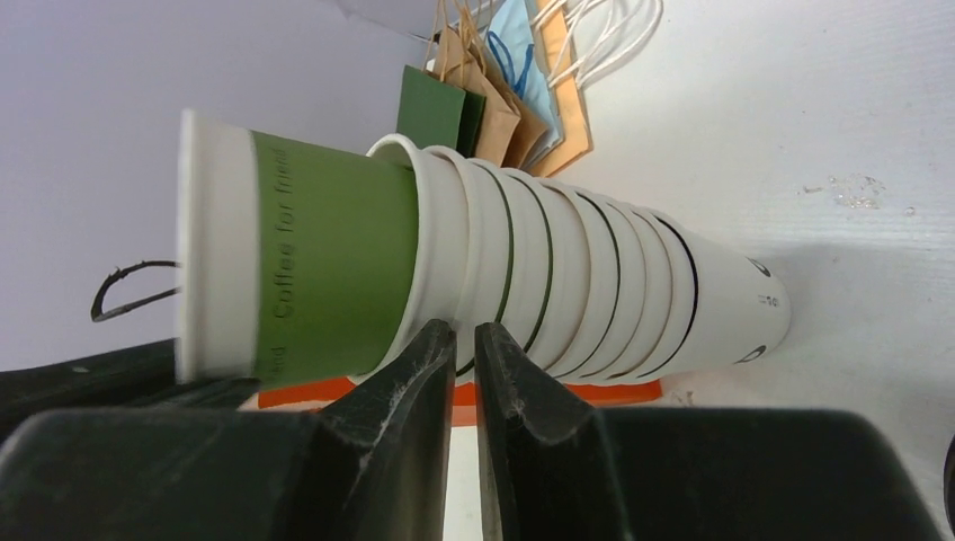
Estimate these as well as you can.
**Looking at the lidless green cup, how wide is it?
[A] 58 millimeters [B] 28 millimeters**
[A]

